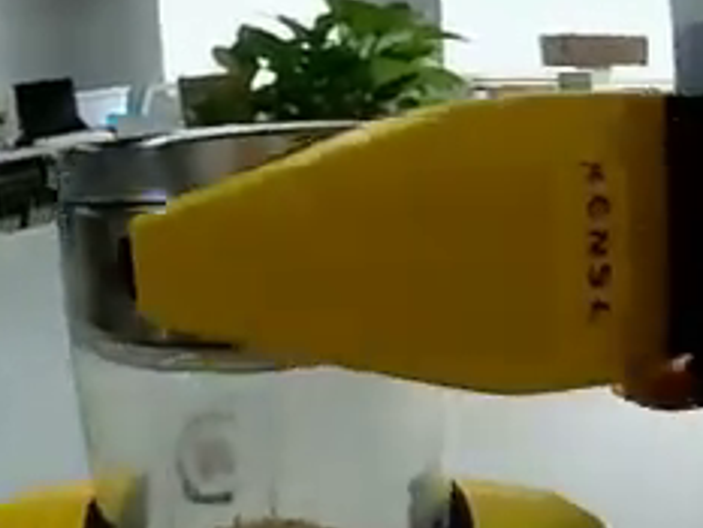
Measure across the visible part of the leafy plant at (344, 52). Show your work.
Actual size ≈ 35.8 cm
Edge pixels: (217, 56), (443, 50)
Apparent size = sqrt((443 - 217)^2 + (56 - 50)^2) = 226 px
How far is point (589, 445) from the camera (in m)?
0.363
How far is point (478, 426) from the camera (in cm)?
40.8
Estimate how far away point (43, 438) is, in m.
0.430
